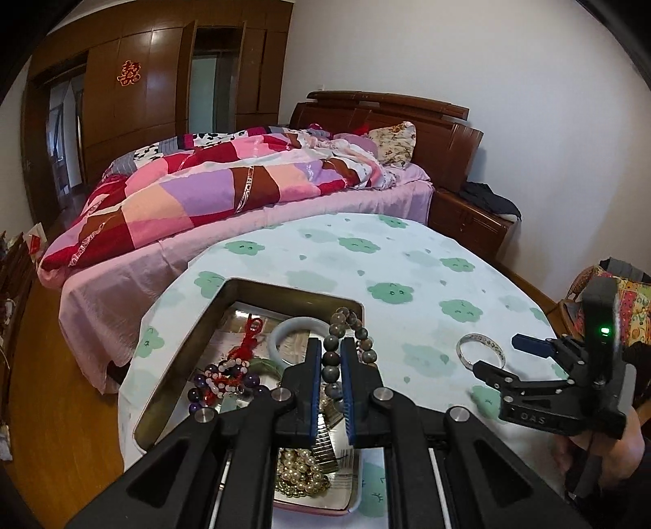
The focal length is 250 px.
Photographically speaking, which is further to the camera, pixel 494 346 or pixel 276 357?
pixel 494 346

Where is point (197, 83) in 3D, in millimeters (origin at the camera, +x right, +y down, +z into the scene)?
(-1888, -2838, 2383)

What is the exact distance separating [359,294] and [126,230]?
69.5 cm

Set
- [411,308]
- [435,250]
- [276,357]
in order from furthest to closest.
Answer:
[435,250] > [411,308] > [276,357]

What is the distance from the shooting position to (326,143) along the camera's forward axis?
1380mm

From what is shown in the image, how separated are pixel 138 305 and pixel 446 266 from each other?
81.1 centimetres

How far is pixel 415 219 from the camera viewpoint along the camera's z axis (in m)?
1.39

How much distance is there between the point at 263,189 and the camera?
33.22 inches

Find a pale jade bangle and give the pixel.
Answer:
[285, 328]

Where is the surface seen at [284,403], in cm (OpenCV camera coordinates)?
(-1.4, 4.0, 7.3)

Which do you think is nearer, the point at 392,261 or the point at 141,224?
the point at 392,261

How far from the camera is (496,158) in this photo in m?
1.26

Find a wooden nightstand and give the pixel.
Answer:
[472, 219]

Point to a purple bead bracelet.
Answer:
(195, 394)

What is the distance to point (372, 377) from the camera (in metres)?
0.09

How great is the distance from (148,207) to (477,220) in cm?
155.5

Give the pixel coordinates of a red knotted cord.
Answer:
(252, 330)

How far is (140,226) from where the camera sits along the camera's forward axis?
1.898ft

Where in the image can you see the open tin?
(285, 285)

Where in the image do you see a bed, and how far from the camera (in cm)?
(227, 191), 75.6 cm

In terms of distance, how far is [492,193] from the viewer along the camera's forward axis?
1.35 m

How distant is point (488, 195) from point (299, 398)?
1.70m

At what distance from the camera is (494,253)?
3.937 feet
